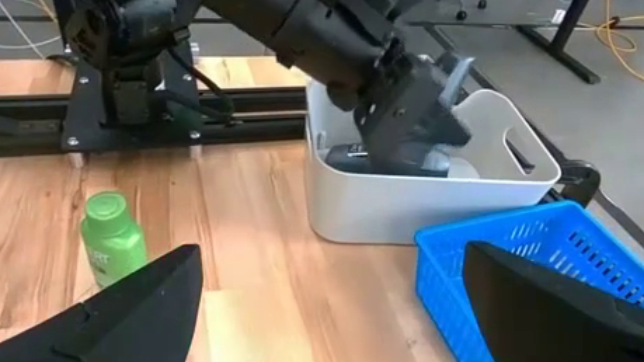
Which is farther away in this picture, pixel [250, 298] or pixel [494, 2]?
Pixel [494, 2], I'd say.
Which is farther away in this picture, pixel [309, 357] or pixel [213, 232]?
Pixel [213, 232], I'd say.
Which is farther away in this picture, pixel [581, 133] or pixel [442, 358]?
Pixel [581, 133], I'd say.
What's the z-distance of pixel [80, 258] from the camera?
I'd say 13.0 in.
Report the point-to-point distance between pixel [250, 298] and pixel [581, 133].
Approximately 94.6 in.
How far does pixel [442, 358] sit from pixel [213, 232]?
That's roughly 7.7 in.
